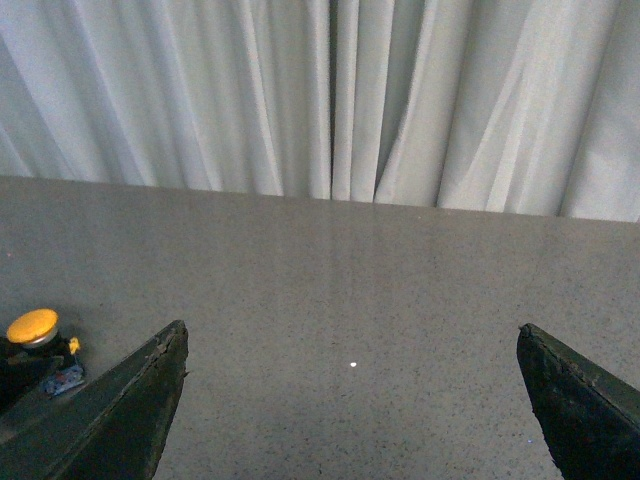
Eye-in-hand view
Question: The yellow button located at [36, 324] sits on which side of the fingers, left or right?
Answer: Left.

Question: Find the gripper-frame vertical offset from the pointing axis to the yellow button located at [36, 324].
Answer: Down: 16.0 cm.

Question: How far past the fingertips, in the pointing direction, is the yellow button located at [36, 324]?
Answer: 18.3 cm.

